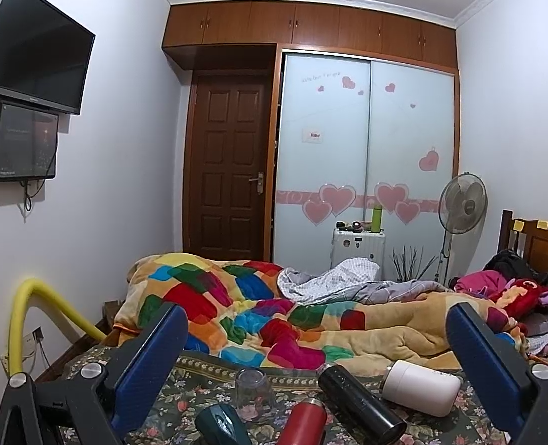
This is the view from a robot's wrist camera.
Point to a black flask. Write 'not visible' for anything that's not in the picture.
(x=362, y=405)

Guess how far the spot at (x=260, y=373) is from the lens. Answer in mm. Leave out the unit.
485

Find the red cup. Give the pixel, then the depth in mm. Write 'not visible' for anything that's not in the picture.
(x=301, y=434), 371 millimeters

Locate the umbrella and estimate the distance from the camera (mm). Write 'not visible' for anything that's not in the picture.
not visible

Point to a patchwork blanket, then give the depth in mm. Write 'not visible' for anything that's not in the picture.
(x=266, y=311), 1040 millimeters

